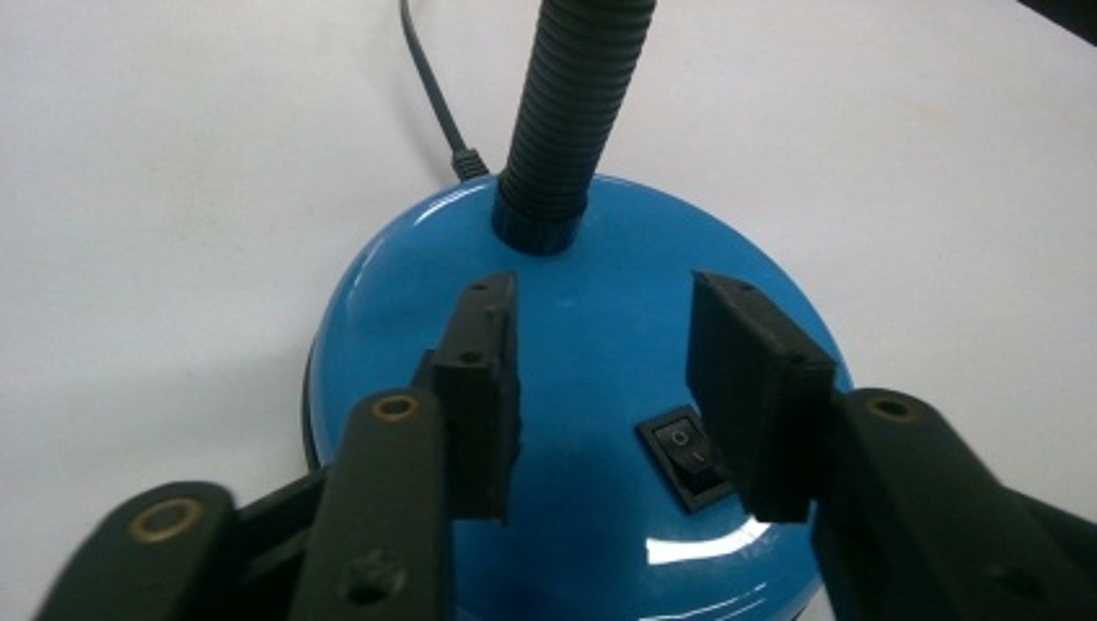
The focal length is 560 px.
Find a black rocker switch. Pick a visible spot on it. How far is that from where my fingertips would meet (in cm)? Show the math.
Where the fingertips would meet: pixel (598, 320), depth ≈ 11.2 cm
Black rocker switch: pixel (671, 433), depth ≈ 12.2 cm
Forward = object depth − fingertip depth = 12.2 − 11.2 = 1.0 cm
Right of the fingertips ≈ 1.7 cm
Down from the fingertips ≈ 2.5 cm
Total distance = √(forward² + right² + down²) = √(1.0² + 1.7² + 2.5²) = 3.2 cm
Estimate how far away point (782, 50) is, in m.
0.326
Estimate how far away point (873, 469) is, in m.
0.060
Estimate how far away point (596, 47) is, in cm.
11.1
